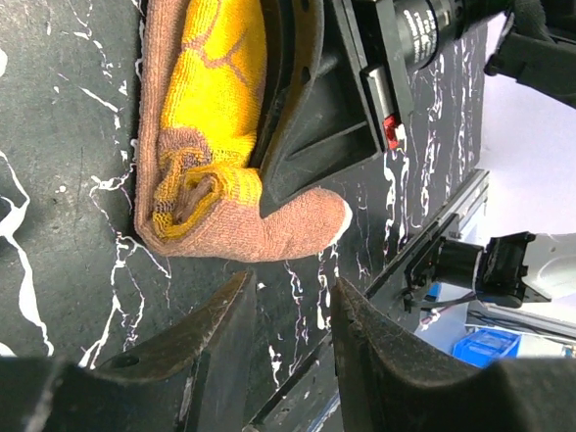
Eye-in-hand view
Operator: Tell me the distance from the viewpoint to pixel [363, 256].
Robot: about 420 mm
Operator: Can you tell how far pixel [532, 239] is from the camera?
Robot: about 501 mm
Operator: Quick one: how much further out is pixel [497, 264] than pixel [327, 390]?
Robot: about 121 mm
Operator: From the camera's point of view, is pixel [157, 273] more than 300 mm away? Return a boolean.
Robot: false
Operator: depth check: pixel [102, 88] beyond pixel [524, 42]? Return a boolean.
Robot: false
